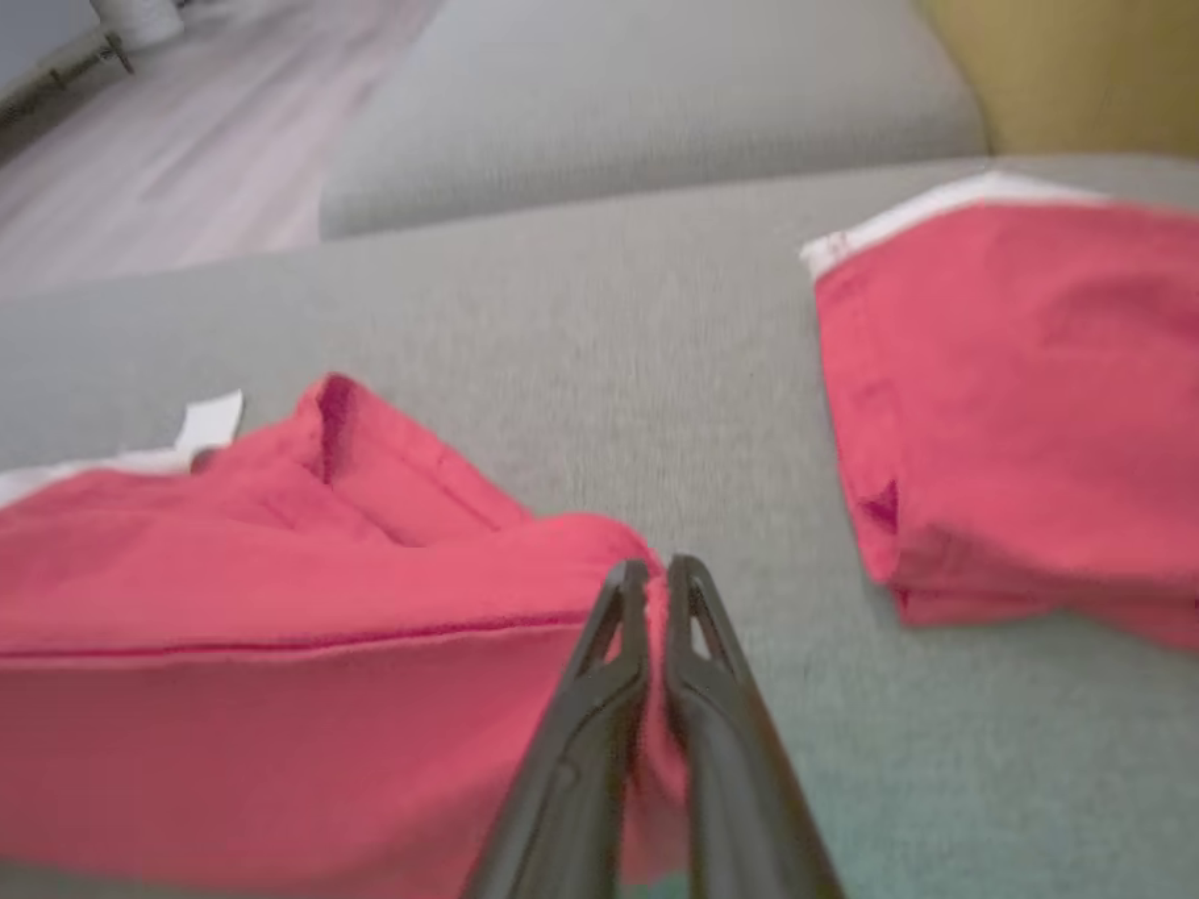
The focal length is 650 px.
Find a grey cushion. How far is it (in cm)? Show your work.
Location: (557, 100)
Opposite edges: (353, 124), (939, 48)
Apparent size = sqrt((939 - 353)**2 + (124 - 48)**2) = 591 px
Actual size ~ 49.1 cm
Depth = focal length * actual size / apparent size = 650 * 49.1 / 591 = 54.0 cm
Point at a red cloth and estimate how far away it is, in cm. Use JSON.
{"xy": [1148, 449], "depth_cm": 16.2}
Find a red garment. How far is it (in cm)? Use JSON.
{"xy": [194, 679], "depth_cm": 13.1}
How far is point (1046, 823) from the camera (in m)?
0.148
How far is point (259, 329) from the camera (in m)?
0.308
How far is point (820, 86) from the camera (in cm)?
46.6
